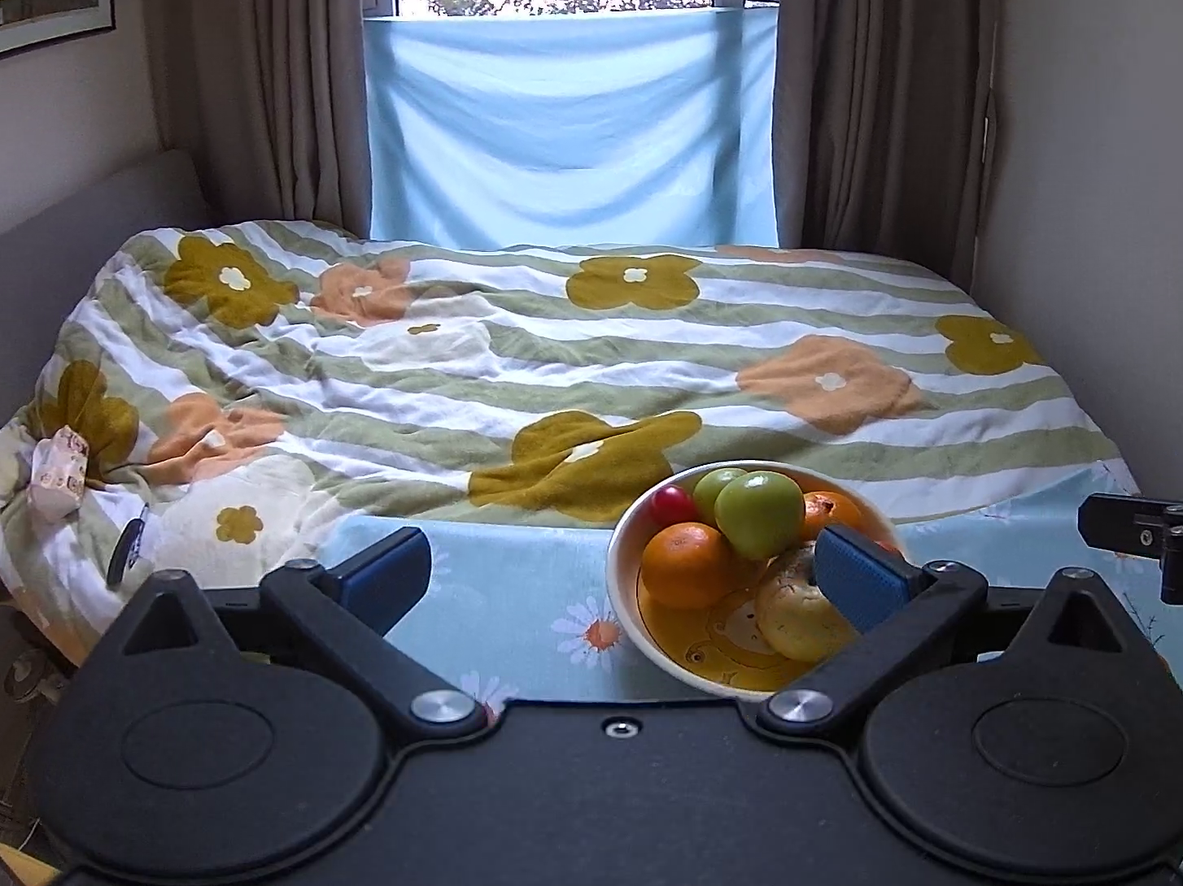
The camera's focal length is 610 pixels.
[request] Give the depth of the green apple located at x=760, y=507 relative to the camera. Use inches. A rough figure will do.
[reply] 14 inches
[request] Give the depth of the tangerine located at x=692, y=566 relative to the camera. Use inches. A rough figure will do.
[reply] 14 inches
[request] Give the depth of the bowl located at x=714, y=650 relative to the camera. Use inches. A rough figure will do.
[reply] 14 inches
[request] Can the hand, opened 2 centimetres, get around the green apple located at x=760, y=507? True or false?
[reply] False
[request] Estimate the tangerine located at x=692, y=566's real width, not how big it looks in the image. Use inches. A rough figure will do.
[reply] 2 inches
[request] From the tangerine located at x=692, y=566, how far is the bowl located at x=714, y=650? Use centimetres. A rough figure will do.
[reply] 6 centimetres
